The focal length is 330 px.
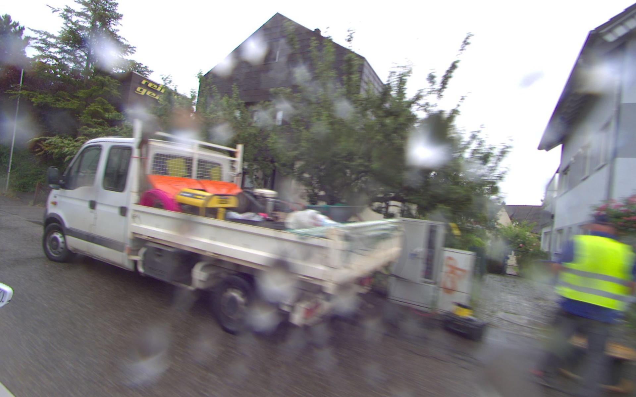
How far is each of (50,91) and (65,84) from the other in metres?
0.81

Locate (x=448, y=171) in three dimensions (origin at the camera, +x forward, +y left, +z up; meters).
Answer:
(5.30, -2.09, 0.56)

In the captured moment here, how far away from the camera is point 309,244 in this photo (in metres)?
3.06

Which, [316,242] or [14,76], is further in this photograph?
[14,76]

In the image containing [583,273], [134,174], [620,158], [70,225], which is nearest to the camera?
[583,273]

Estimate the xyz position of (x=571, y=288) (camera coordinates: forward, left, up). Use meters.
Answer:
(3.03, -2.34, -0.72)

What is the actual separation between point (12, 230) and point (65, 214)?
385 cm

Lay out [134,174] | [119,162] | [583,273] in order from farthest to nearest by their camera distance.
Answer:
[119,162], [134,174], [583,273]

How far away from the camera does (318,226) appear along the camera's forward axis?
383 centimetres

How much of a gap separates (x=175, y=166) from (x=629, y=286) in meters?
5.47

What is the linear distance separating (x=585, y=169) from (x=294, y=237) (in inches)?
535

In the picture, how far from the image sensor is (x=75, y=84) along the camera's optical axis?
57.9 feet

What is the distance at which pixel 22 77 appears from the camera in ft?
56.1

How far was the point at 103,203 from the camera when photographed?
484cm

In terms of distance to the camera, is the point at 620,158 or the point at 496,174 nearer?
the point at 496,174

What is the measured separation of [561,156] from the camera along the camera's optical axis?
17190mm

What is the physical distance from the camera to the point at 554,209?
17.3 meters

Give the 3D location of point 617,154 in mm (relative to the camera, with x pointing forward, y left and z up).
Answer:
(8669, -7903, 1352)

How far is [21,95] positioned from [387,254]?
20.0 meters

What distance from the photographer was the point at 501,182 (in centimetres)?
559

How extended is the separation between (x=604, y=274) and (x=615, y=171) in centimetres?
802

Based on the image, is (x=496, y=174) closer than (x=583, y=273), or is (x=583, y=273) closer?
(x=583, y=273)

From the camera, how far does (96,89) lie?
57.1 ft
